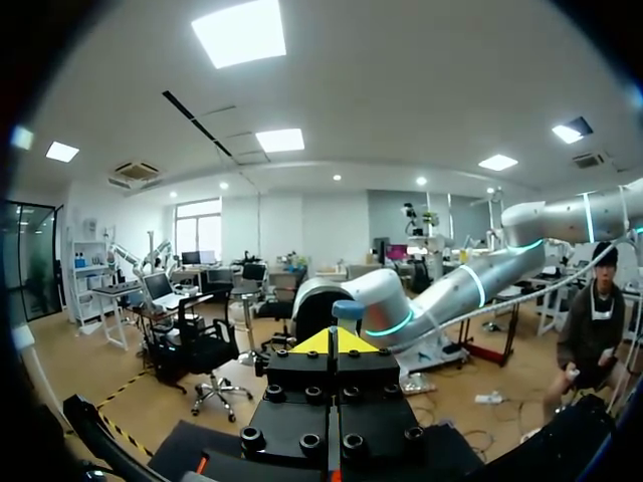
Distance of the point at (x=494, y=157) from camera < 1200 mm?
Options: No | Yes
No
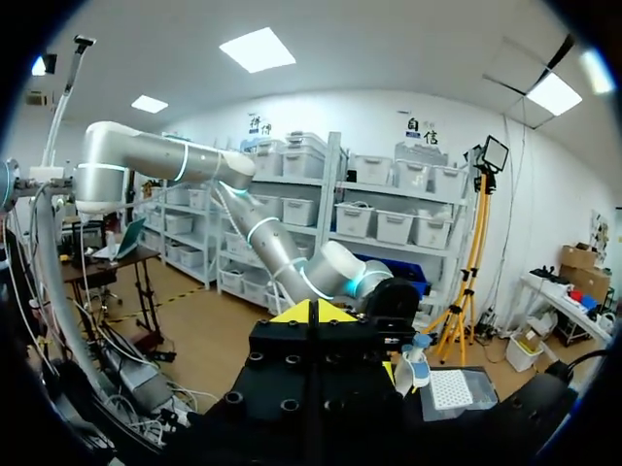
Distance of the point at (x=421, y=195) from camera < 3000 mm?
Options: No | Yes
Yes
